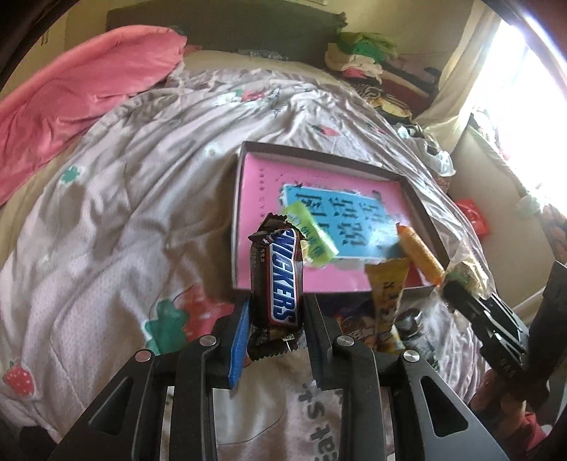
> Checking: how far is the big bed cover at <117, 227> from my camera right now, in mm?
Estimated at 197 mm.
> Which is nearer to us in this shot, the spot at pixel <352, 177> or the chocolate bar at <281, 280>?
The chocolate bar at <281, 280> is the nearer one.
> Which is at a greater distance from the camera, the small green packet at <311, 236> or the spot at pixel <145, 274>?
The small green packet at <311, 236> sits farther back.
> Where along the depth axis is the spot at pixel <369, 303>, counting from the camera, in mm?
About 194 mm from the camera.
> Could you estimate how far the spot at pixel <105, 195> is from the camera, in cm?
Roughly 20.6 cm from the viewpoint.
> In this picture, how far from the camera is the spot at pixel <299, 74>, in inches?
29.4 in.
